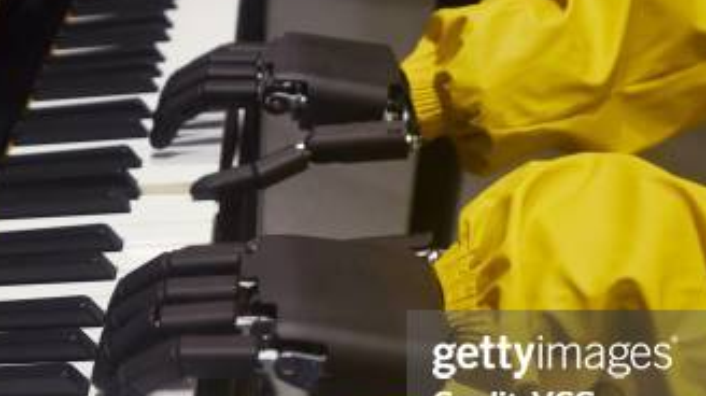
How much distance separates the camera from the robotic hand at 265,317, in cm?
43.9 centimetres.
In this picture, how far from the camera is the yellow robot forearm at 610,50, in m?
0.585 metres.
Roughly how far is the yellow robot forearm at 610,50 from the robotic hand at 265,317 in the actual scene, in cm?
26.7 centimetres.
